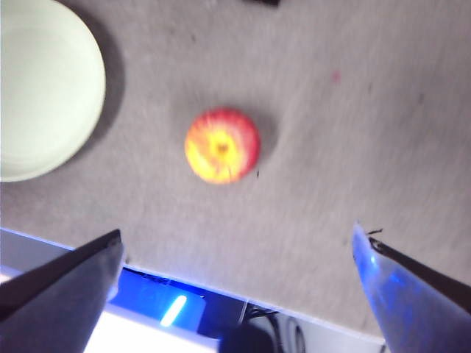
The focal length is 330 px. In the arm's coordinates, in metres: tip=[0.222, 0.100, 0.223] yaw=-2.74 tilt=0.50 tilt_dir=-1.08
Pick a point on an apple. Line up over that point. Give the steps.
Apple: at (221, 146)
Going straight down, the gripper lands at: (248, 226)
Gap right in the image ≈ -0.024 m
Gap up in the image ≈ 0.071 m
Image right, in the arm's axes = (cos(yaw), sin(yaw)) = (cos(-2.74), sin(-2.74)) = (-0.920, -0.391)
Image up, in the arm's axes = (-sin(yaw), cos(yaw)) = (0.391, -0.920)
Move = gap right · image right + gap up · image up = -0.024 · (-0.920, -0.391) + 0.071 · (0.391, -0.920) = (0.050, -0.056) m
New position = tip + move = (0.222, 0.100) + (0.050, -0.056) = (0.272, 0.044) m
Distance to move = √(0.050² + (-0.056)²) = 0.075 m
Lined up before moving (within 0.02 m)? 0.075 ≥ 0.02, so no
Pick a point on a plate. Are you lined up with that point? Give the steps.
Plate: at (44, 88)
Going straight down, the gripper lands at: (248, 226)
Gap right in the image ≈ -0.224 m
Gap up in the image ≈ 0.146 m
Image right, in the arm's axes = (cos(yaw), sin(yaw)) = (cos(-2.74), sin(-2.74)) = (-0.920, -0.391)
Image up, in the arm's axes = (-sin(yaw), cos(yaw)) = (0.391, -0.920)
Move = gap right · image right + gap up · image up = -0.224 · (-0.920, -0.391) + 0.146 · (0.391, -0.920) = (0.263, -0.047) m
New position = tip + move = (0.222, 0.100) + (0.263, -0.047) = (0.485, 0.053) m
Distance to move = √(0.263² + (-0.047)²) = 0.267 m
Lined up (within 0.02 m)? 0.267 ≥ 0.02, so no
